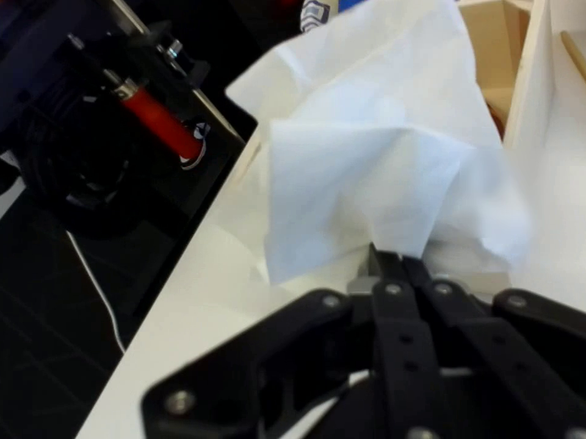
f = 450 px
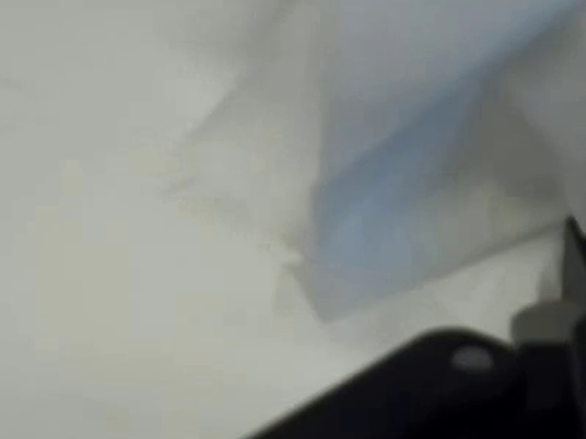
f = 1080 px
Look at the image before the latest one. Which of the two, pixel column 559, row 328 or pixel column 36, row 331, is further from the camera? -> Pixel column 36, row 331
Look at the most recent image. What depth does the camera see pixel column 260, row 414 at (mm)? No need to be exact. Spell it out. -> Two hundred twenty-six millimetres
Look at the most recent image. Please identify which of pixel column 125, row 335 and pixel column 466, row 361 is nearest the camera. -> Pixel column 466, row 361
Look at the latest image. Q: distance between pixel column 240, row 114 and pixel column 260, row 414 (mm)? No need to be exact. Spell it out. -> Sixty-five millimetres
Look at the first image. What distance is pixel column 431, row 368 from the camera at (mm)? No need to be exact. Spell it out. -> Eighty-seven millimetres
